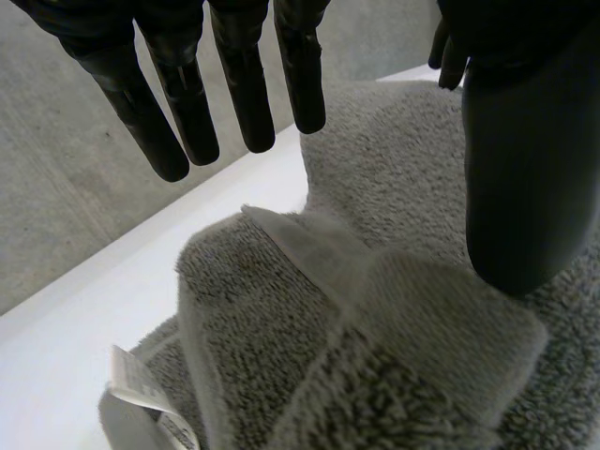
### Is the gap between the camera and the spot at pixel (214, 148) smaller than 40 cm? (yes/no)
yes

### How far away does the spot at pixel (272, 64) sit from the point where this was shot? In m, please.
0.790 m

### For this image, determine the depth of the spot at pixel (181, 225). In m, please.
0.498 m

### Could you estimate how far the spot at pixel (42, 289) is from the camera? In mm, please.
553 mm

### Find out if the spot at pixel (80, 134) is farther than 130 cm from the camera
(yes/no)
no

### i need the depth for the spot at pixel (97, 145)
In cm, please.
59.5 cm

